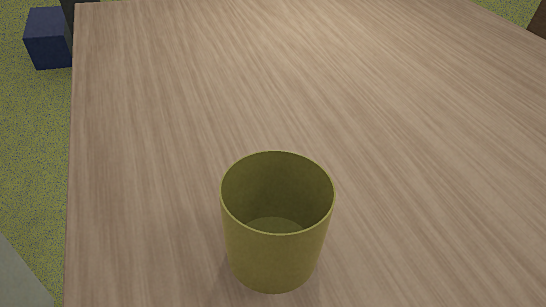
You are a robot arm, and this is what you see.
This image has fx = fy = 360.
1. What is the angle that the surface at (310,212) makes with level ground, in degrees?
87
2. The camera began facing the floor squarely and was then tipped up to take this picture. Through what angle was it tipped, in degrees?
49
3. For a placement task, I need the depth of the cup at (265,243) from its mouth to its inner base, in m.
0.078
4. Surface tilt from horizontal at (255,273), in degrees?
87
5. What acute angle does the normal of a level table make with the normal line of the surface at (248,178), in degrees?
89
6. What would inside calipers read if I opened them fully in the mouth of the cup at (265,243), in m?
0.080
